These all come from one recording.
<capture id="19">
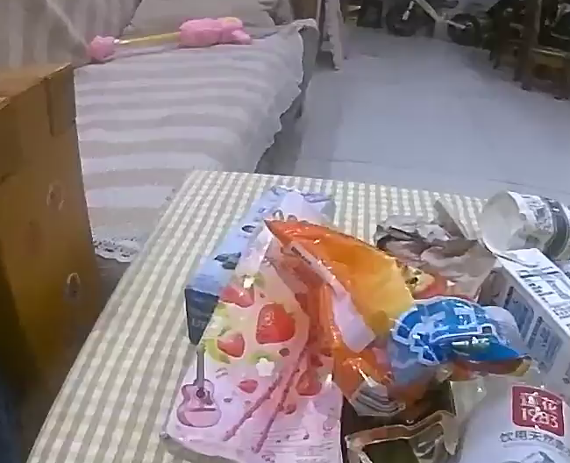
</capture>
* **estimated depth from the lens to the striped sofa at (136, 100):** 976 mm
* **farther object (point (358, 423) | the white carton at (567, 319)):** the white carton at (567, 319)
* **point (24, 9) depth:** 1015 mm
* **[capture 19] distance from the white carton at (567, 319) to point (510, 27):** 3612 mm
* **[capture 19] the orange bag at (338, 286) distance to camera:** 243 mm
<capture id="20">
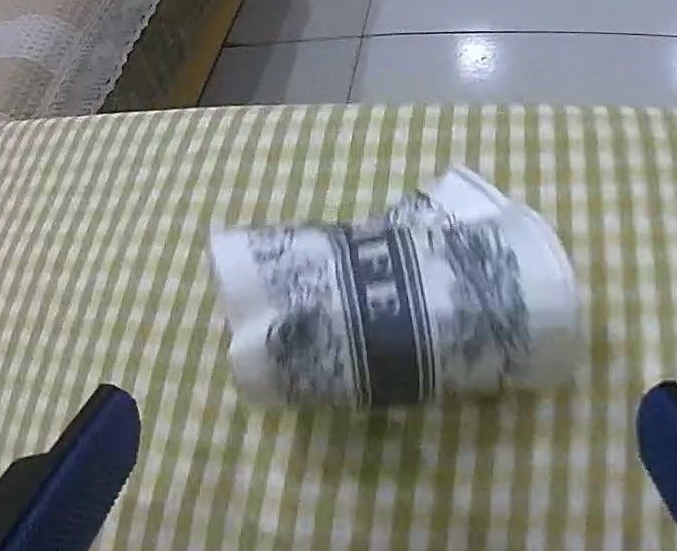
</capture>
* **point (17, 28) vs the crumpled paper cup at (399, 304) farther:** point (17, 28)
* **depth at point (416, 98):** 826 mm
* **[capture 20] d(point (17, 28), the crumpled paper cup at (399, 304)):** 471 mm
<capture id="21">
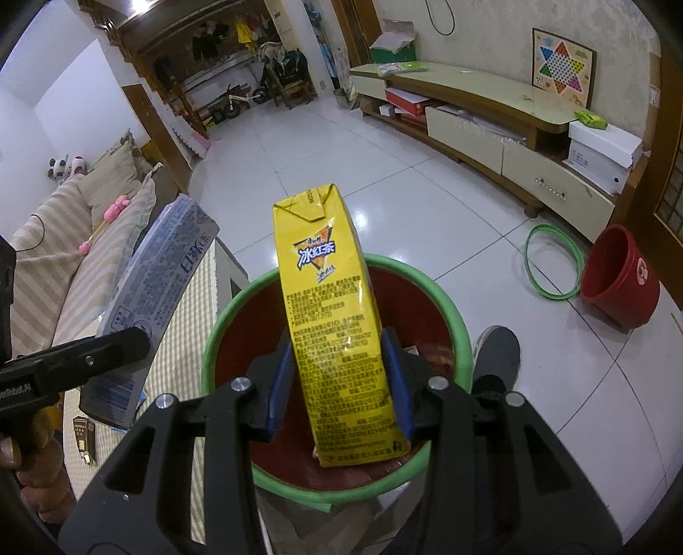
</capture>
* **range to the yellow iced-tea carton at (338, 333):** 105 mm
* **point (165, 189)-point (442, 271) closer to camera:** point (442, 271)
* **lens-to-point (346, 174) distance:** 1293 mm
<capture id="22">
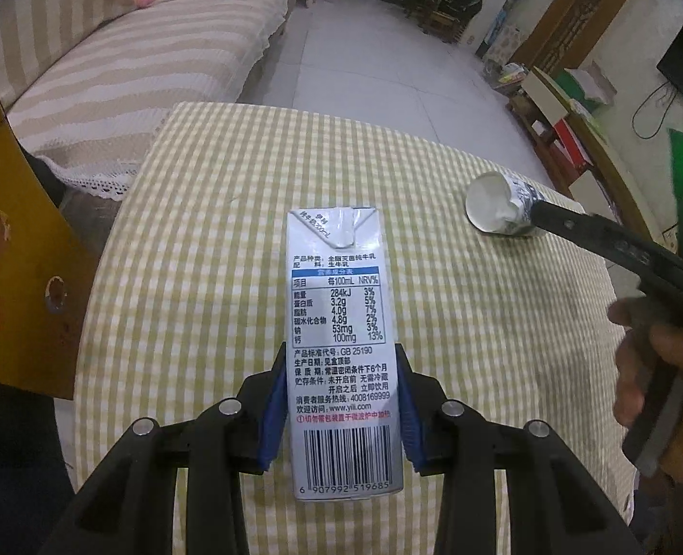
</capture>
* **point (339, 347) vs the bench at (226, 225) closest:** point (339, 347)
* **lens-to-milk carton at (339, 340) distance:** 102 mm
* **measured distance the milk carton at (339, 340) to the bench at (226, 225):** 111 mm
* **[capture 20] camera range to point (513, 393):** 163 mm
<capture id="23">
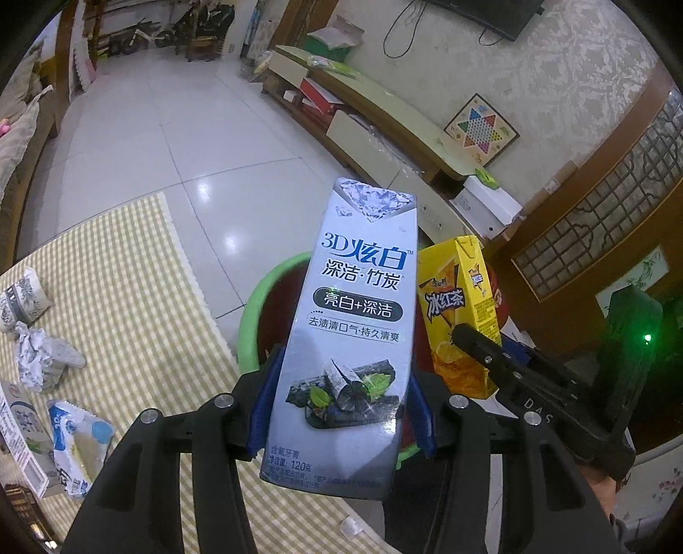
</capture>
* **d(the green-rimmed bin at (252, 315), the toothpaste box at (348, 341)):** 142 mm
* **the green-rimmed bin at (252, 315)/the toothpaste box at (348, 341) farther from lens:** the green-rimmed bin
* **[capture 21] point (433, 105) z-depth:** 1028 mm
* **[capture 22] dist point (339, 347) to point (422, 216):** 147 mm
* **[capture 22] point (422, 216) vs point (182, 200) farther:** point (422, 216)
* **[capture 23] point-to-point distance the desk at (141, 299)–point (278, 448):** 229 mm
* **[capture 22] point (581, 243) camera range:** 137 mm
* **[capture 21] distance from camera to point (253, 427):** 63 mm
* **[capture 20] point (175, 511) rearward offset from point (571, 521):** 26 mm
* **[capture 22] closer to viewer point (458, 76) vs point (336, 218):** point (336, 218)
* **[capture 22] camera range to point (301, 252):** 113 mm
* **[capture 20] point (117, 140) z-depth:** 249 mm
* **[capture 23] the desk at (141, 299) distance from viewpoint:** 208 mm
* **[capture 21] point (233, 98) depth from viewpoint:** 3416 mm
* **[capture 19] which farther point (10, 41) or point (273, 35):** point (273, 35)
